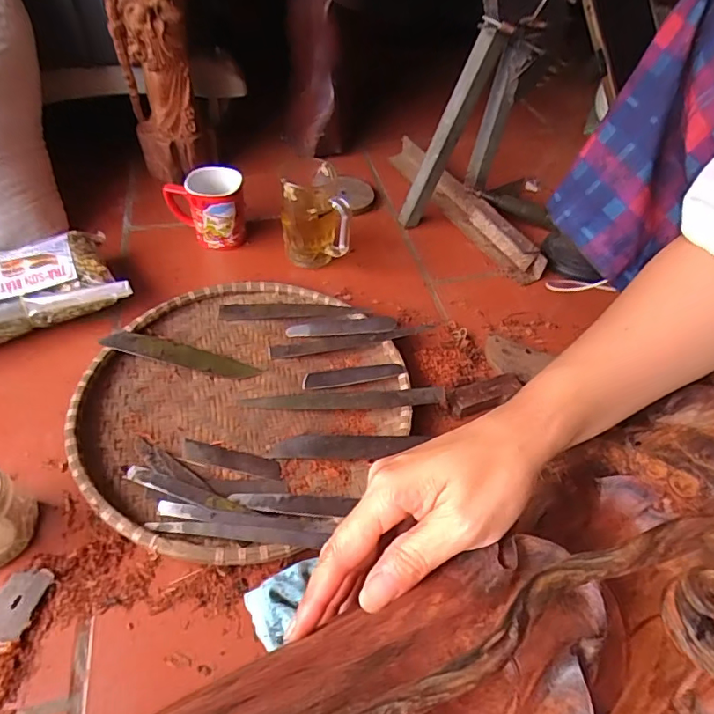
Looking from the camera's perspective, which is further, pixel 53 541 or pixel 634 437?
pixel 53 541

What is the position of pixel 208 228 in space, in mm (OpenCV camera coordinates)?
(-207, -178, 689)

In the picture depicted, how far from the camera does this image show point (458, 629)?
214mm

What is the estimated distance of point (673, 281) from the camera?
0.309m

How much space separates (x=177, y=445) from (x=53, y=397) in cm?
15.7

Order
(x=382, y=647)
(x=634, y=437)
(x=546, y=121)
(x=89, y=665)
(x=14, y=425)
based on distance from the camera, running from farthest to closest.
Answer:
(x=546, y=121), (x=14, y=425), (x=89, y=665), (x=634, y=437), (x=382, y=647)

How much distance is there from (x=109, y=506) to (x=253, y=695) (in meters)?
0.292

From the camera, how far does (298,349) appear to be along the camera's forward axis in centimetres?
58.6

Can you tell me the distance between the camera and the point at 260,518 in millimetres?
441

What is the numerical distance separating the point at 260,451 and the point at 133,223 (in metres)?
0.453

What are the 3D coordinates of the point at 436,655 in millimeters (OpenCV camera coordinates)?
(32, 121, 207)

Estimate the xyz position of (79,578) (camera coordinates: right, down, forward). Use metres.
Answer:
(-0.233, 0.186, 0.422)

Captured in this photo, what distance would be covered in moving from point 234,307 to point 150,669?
1.270ft

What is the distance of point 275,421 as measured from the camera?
1.748ft

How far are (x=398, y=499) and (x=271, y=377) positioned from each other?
1.144 feet

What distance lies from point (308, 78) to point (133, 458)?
2.194 ft

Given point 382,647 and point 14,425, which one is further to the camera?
point 14,425

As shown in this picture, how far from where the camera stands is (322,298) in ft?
2.076

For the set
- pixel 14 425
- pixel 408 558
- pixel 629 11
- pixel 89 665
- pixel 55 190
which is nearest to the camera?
pixel 408 558

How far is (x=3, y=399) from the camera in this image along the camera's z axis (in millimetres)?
536

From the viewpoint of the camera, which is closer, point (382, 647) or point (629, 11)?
point (382, 647)

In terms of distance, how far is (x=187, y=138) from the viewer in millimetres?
776

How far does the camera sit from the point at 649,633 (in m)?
0.246
